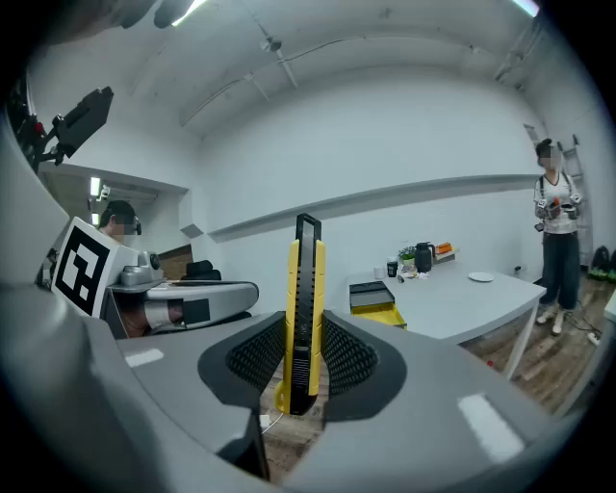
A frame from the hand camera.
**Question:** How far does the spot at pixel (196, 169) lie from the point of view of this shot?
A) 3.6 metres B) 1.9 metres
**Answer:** B) 1.9 metres

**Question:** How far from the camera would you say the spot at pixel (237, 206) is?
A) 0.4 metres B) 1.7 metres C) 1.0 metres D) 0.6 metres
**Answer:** B) 1.7 metres

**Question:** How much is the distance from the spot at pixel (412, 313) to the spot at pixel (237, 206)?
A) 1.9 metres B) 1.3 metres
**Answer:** A) 1.9 metres

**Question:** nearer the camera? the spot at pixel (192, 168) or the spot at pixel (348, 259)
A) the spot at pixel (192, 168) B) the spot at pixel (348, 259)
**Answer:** B) the spot at pixel (348, 259)

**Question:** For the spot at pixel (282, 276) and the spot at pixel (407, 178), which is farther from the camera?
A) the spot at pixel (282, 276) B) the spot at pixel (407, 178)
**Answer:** A) the spot at pixel (282, 276)

